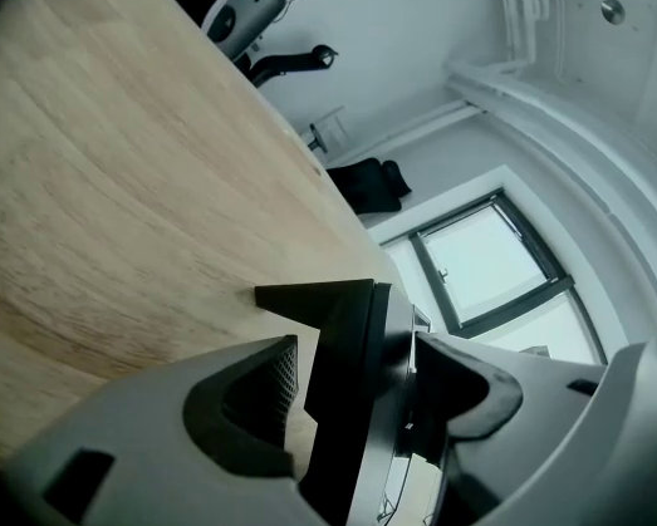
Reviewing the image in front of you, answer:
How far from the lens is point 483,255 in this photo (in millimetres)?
1188

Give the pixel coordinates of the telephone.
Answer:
(343, 360)

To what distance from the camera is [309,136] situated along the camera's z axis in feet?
4.86

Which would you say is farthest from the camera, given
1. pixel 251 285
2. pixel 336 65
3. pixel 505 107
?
pixel 336 65

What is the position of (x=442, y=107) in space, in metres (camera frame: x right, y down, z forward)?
(1.044, -1.463, 1.241)

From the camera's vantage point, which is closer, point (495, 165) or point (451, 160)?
point (495, 165)

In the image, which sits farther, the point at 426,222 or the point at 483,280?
the point at 426,222

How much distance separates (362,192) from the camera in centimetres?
133.4

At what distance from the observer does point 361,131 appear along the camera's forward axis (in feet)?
5.62

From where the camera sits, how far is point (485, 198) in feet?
4.10

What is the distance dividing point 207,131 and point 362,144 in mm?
1856

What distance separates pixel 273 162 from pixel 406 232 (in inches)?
60.98

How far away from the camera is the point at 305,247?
0.23 metres

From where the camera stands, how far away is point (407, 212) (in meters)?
1.37

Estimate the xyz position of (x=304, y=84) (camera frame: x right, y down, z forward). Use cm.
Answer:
(-26.6, -157.8, 128.9)

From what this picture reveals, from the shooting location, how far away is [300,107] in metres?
1.47

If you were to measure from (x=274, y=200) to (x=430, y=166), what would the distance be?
66.42 inches

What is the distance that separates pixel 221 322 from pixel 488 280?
158.5cm
